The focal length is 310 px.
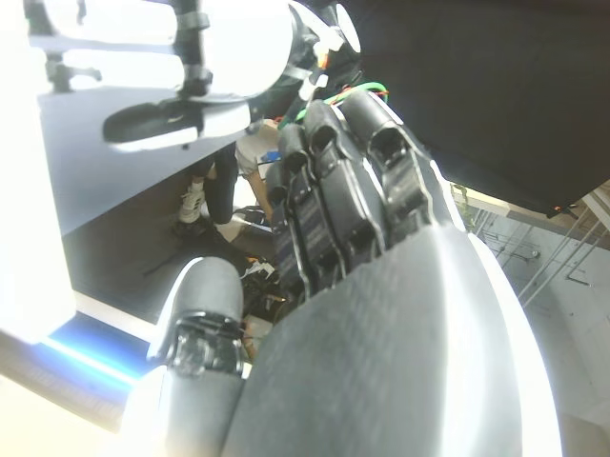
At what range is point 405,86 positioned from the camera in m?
0.765

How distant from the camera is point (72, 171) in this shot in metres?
0.270

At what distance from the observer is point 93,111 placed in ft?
0.909

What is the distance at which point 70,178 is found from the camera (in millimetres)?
268

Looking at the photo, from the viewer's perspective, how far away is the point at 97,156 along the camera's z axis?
0.965 feet

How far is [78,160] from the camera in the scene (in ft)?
0.904
